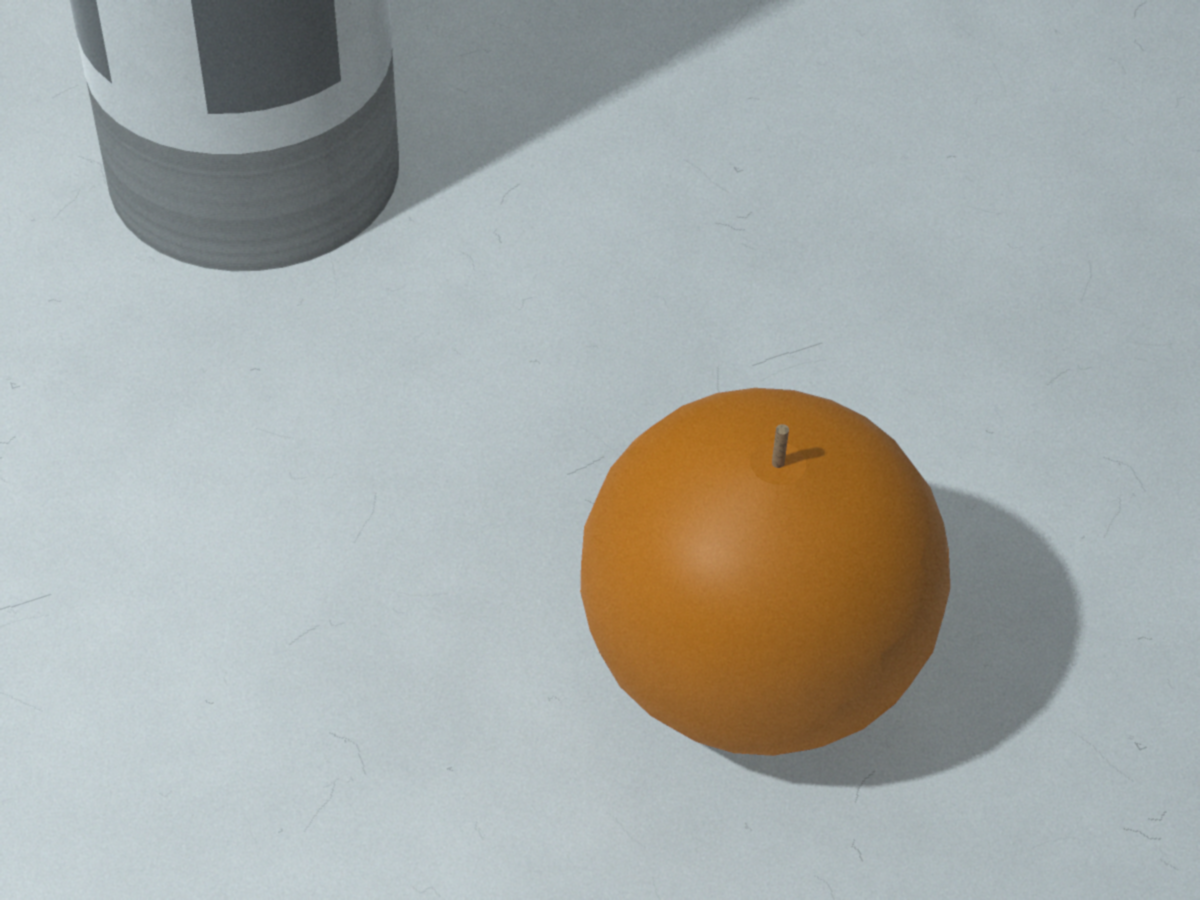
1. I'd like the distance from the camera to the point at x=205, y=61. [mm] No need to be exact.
512 mm
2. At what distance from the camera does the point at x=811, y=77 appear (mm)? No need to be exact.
616 mm
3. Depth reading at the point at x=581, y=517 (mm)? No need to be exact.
517 mm
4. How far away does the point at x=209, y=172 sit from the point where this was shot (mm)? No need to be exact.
539 mm
